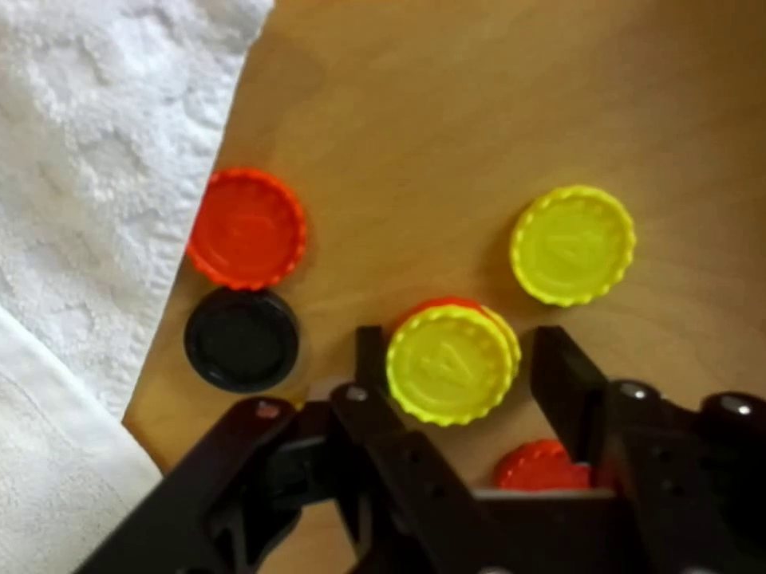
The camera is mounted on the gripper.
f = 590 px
[request] Rotate the picture 90 degrees clockwise. Does the loose yellow disc at (573, 245) end up above or below the stacked discs at (452, 368)?
[reply] below
[request] Which side of the stacked discs at (452, 368) is the inner side, facing the loose yellow disc at (573, 245), in the image, left or right?
[reply] right
[request] After applying np.flipud to the image, which would appear lower, the red disc at (535, 464) or the stacked discs at (452, 368)?
[reply] the stacked discs
[request] To tow the red disc at (535, 464) toward the nearer side edge of the picture, do you pull it right?
[reply] yes
